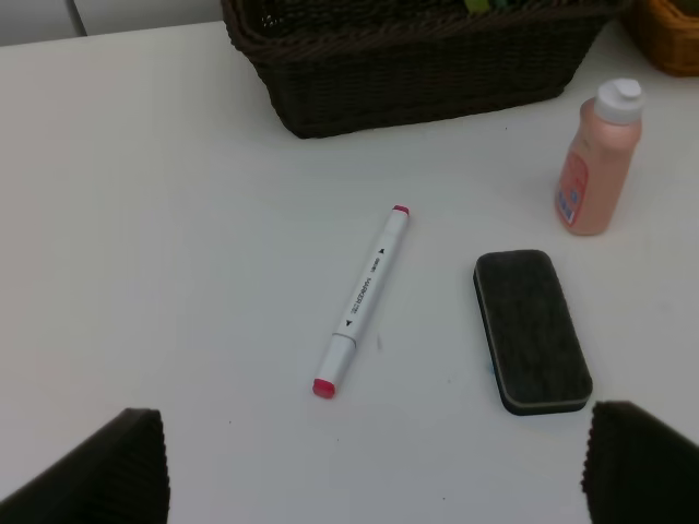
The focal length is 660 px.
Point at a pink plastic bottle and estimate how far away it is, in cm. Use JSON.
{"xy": [591, 185], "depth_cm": 42.5}
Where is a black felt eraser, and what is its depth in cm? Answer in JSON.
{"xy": [542, 376], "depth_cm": 38.1}
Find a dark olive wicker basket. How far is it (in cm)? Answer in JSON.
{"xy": [345, 66], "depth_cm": 46.1}
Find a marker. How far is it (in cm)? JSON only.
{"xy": [345, 338], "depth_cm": 40.3}
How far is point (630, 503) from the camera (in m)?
0.104
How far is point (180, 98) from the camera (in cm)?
56.3
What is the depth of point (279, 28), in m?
0.585
